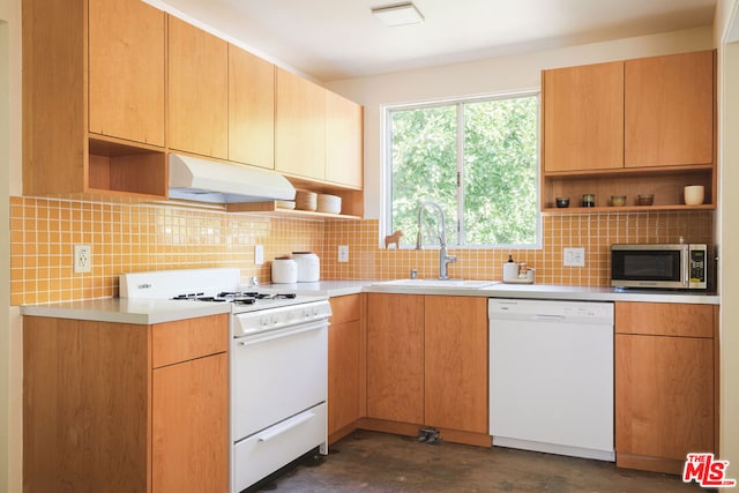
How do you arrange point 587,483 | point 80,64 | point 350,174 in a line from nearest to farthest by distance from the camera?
point 80,64
point 587,483
point 350,174

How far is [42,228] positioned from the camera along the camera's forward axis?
7.84 ft

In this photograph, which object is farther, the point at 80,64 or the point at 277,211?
the point at 277,211

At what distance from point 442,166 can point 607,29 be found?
1.34m

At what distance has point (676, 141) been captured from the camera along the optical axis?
3068mm

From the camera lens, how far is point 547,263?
3676 millimetres

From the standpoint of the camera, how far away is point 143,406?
202cm

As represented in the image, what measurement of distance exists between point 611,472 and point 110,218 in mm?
2724

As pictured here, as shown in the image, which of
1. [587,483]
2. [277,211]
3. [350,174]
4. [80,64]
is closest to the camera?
[80,64]

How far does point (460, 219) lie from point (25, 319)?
8.78 feet

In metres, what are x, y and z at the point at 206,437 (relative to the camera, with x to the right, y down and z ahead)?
(-0.65, 0.76, 2.29)

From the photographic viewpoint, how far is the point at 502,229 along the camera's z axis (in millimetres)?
3898

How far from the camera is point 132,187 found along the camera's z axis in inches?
103

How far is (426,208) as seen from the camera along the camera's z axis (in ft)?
13.6

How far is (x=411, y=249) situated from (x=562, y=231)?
1031 mm

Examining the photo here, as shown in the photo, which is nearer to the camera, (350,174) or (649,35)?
(649,35)

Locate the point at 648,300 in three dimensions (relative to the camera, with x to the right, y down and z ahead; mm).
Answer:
(1386, 270, 2859)

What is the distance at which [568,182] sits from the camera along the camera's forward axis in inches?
142

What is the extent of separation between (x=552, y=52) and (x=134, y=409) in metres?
3.17

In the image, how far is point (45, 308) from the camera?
7.36 ft

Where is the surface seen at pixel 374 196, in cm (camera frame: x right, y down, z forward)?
(4, -36, 421)

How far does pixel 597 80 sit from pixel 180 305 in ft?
8.25

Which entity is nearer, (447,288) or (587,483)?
(587,483)
